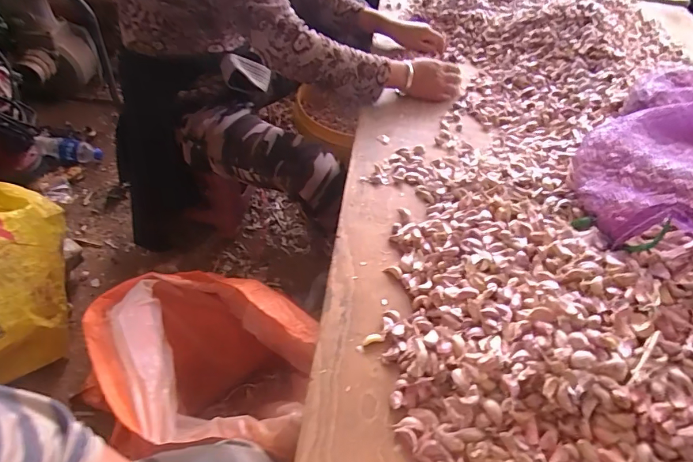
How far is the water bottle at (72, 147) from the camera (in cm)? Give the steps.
Edge pixels: (35, 148), (102, 154)
True size ≈ 20.6 cm
Apparent size = √((102 - 35)² + (154 - 148)²) = 67 px
Focal length ≈ 430 px
Distance from the camera = focal length · true size / apparent size = 430 · 20.6 / 67 = 132.2 cm
